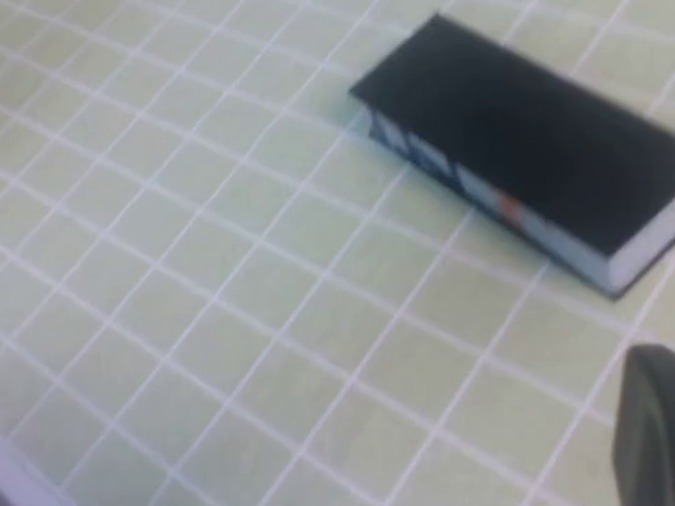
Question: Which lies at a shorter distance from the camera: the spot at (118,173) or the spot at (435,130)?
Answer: the spot at (435,130)

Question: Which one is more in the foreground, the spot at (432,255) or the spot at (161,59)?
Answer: the spot at (432,255)

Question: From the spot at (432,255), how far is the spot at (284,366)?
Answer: around 8.9 centimetres

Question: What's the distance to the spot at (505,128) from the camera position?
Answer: around 38.3 centimetres

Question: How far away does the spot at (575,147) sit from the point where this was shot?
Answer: around 36.4 centimetres

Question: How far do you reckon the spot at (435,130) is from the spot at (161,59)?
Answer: around 23.9 centimetres

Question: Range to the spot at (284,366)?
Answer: around 39.6 centimetres

